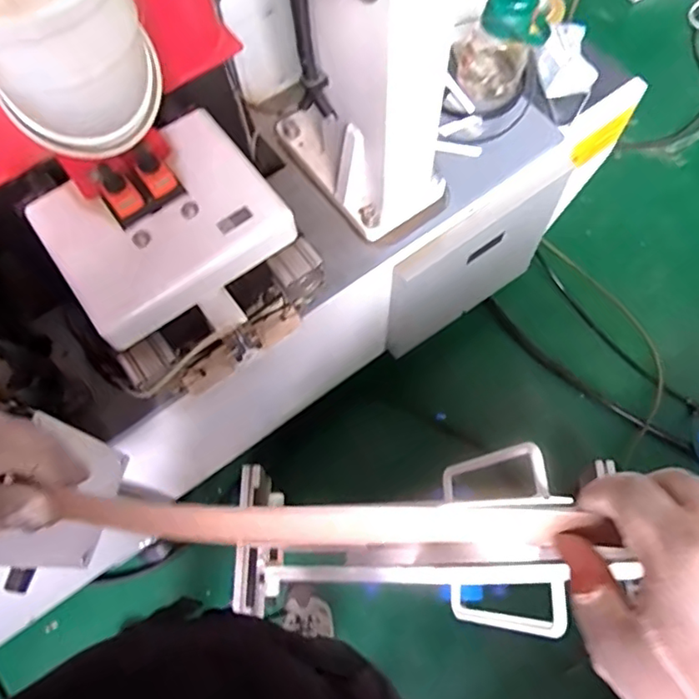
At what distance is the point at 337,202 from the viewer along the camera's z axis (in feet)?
3.264

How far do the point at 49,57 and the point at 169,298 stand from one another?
361 millimetres

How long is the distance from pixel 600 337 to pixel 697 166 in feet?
2.430

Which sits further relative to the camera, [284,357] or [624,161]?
[624,161]

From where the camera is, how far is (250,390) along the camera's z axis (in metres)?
1.073

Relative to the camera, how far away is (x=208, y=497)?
1389mm

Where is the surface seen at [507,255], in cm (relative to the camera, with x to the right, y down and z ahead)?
(34.1, -20.2, 124.5)

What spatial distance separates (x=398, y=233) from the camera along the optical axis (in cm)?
99.3

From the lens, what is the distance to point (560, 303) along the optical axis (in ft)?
4.811

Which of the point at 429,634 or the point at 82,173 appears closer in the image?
the point at 82,173

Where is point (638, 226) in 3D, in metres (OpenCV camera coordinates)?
(0.844, -0.359, 1.687)

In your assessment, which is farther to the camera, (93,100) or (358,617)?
(358,617)

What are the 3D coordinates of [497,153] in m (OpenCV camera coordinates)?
(0.266, -0.351, 1.038)

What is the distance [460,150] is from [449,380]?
62.9 centimetres

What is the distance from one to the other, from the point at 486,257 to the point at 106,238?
745 mm

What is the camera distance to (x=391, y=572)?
2.972ft

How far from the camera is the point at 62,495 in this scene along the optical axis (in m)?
0.335

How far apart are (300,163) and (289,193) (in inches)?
2.19

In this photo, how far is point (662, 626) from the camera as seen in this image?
25.2 centimetres

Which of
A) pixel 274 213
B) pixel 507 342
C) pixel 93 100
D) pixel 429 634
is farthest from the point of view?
pixel 507 342

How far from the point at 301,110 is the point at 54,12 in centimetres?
71.7

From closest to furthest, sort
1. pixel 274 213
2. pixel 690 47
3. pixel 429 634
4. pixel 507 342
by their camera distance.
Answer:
pixel 274 213, pixel 429 634, pixel 507 342, pixel 690 47

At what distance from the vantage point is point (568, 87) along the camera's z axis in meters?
1.104
